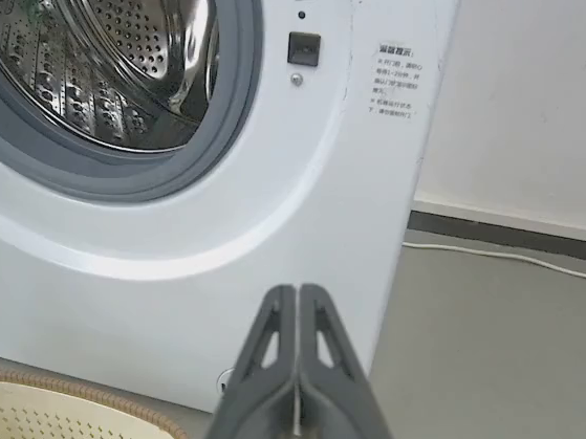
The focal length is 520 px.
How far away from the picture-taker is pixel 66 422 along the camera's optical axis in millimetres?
525

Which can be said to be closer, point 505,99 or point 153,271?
point 153,271

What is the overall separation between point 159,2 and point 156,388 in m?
0.54

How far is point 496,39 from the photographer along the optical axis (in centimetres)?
81.8

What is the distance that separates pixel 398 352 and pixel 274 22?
1.740 feet

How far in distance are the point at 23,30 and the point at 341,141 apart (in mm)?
420

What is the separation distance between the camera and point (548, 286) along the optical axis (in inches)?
36.16

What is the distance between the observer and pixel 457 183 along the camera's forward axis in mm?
929

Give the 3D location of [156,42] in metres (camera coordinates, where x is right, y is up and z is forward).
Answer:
(-0.199, 0.255, 0.811)

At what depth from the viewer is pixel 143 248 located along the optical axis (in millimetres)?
525

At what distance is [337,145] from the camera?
0.41 meters

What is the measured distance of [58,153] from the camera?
1.779 feet

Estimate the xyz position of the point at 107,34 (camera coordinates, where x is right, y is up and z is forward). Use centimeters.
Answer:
(-25.1, 24.8, 75.2)

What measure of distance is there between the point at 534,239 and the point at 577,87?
25.9 cm

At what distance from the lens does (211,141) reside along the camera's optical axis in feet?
1.49

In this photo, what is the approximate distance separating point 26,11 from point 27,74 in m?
0.07

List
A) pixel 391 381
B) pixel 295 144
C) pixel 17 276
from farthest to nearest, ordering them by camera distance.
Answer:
pixel 391 381, pixel 17 276, pixel 295 144

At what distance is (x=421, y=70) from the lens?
1.219 feet

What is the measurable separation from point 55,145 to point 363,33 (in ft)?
1.13

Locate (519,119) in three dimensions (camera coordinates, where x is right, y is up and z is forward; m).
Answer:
(0.360, 0.155, 0.861)

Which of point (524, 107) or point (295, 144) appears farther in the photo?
point (524, 107)

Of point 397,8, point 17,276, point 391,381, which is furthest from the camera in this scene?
point 391,381

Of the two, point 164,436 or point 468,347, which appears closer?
point 164,436
